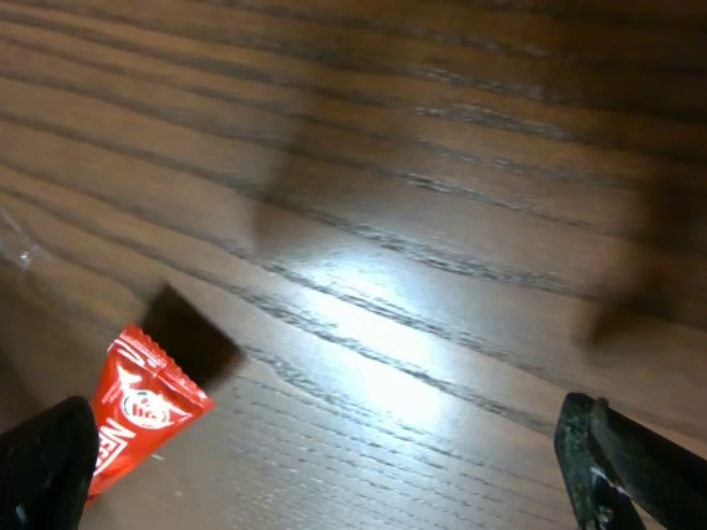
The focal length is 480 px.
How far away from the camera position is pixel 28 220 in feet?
0.464

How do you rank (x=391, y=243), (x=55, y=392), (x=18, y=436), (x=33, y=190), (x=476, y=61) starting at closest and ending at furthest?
(x=18, y=436), (x=476, y=61), (x=391, y=243), (x=33, y=190), (x=55, y=392)

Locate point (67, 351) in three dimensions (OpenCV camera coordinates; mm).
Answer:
(-102, 31, 163)

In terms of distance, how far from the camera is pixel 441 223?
107mm

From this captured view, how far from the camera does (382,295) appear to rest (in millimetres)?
118

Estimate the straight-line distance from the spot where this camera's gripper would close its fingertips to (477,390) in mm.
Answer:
47

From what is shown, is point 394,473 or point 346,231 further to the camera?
point 394,473

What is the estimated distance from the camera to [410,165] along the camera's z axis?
0.104 m

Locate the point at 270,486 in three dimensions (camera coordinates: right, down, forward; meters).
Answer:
(-0.028, 0.076, 0.161)

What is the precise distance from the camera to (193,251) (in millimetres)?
129

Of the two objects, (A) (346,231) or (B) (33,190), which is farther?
(B) (33,190)

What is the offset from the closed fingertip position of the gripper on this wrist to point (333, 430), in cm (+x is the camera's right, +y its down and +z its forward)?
(0.1, 1.5, 4.7)

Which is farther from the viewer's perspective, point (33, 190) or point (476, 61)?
point (33, 190)

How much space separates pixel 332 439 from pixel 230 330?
0.045 meters

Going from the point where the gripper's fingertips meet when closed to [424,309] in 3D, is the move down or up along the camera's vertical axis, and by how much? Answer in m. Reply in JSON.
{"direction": "up", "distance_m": 0.024}

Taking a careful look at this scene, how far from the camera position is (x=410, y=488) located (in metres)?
0.142

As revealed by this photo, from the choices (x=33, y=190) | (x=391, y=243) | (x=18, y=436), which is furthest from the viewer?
(x=33, y=190)

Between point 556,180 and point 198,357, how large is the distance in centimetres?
11.0

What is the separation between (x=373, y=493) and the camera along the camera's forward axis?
0.485ft

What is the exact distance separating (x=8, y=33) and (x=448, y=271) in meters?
0.128

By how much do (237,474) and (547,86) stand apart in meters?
0.149

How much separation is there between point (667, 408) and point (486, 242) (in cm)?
5.5

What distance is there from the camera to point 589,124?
3.60 inches

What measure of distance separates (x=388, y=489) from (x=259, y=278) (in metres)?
0.076

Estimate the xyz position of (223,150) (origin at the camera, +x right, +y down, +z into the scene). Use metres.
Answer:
(-0.032, -0.028, 0.114)

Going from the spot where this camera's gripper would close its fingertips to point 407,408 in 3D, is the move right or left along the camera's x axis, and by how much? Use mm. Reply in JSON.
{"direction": "right", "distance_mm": 22}

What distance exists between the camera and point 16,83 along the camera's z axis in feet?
0.400
